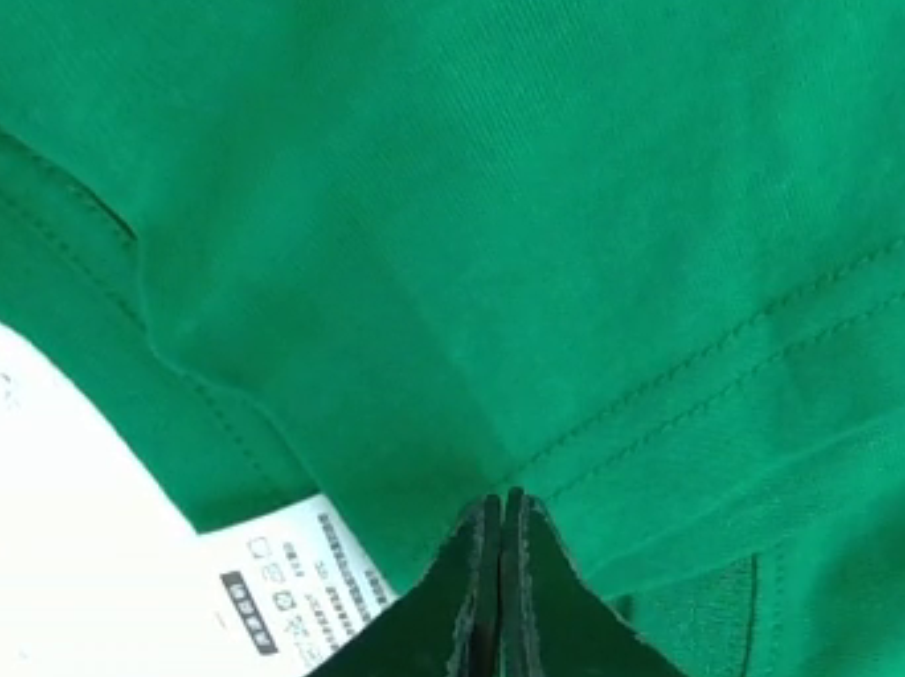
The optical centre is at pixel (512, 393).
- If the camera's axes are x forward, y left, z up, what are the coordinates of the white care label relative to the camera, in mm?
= (172, 35, -32)
